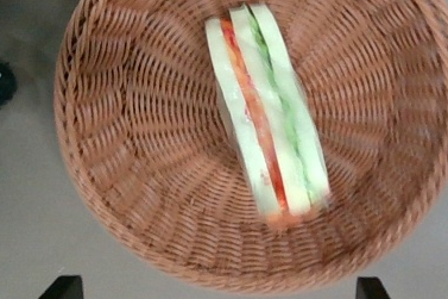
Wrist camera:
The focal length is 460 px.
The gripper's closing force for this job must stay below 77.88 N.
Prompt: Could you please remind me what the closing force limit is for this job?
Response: Below 77.88 N.

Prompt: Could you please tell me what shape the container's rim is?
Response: The container's rim is round.

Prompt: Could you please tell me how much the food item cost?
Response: Sorry, the photo can't show that.

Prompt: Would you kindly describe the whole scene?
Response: A reddish-brown woven basket sits on a plain grey surface, seen from above. Inside it lies a single sandwich with pale bread and red and green fillings. Dark tips show at the bottom edge of the photo, and a dark object is partly visible at the left edge.

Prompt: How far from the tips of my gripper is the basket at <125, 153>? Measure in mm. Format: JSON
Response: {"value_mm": 230}

